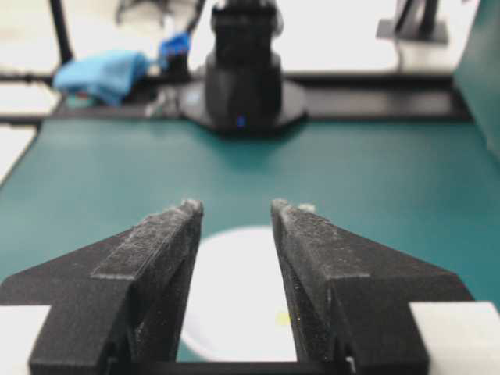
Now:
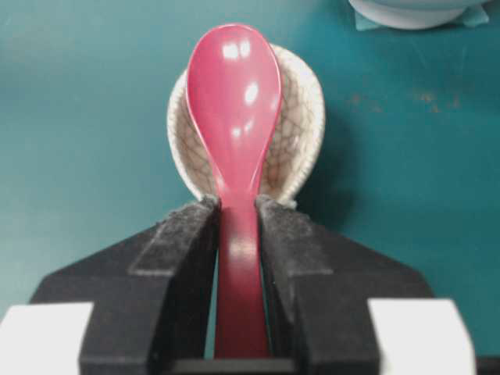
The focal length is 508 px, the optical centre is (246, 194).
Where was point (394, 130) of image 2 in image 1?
out of view
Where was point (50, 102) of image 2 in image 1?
out of view
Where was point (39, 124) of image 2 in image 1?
out of view
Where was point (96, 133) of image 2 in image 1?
out of view
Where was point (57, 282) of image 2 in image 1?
on the gripper
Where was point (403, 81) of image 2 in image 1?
out of view
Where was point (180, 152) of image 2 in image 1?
out of view
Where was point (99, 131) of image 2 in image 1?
out of view
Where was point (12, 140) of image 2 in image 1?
out of view
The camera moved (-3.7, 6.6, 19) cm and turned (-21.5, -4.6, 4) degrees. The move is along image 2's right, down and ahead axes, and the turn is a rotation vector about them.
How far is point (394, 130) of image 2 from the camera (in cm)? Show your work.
Match in image 1: out of view, so can't triangulate
Depth by eye ≈ 23.1 cm
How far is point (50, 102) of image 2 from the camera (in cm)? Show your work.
Match in image 1: out of view, so can't triangulate
Depth by eye ≈ 26.0 cm
